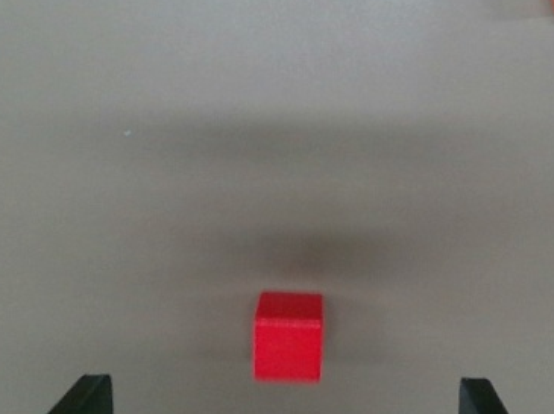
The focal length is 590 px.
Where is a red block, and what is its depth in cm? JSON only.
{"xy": [287, 329], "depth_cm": 41.5}
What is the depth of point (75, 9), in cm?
40.3
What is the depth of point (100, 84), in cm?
41.5
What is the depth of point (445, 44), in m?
0.413
